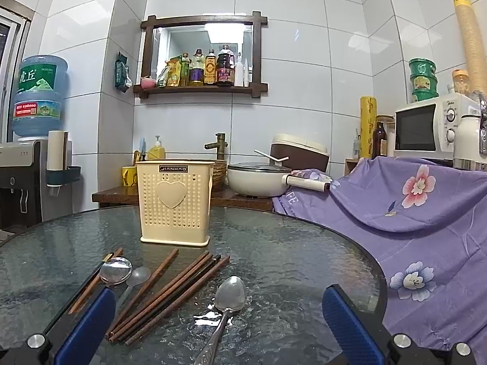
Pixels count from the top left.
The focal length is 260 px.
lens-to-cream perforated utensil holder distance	45.9 cm
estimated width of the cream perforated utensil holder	13.6 cm
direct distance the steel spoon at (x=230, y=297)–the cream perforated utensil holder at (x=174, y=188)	24.3 cm
